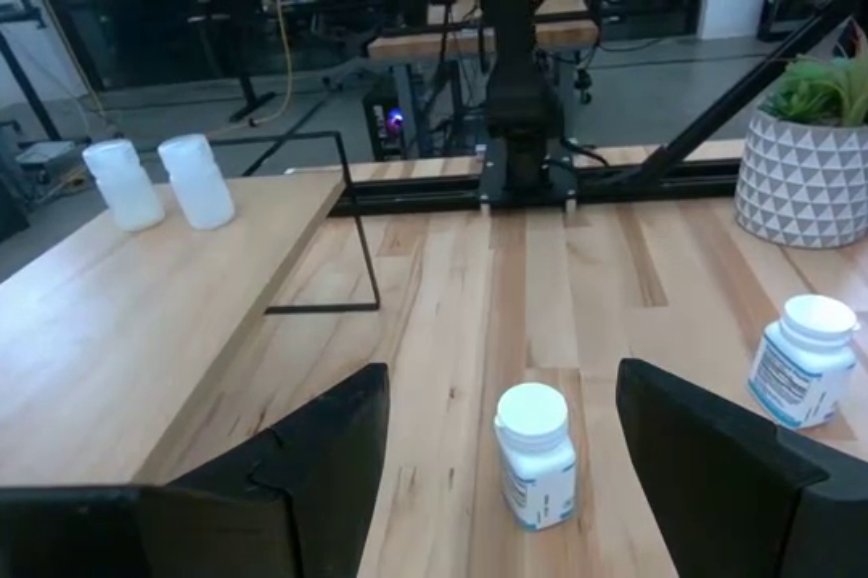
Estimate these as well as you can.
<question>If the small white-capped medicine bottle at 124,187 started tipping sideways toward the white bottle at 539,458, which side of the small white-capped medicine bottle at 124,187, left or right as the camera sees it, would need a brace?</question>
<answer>right</answer>
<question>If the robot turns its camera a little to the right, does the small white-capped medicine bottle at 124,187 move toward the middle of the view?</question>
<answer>no</answer>
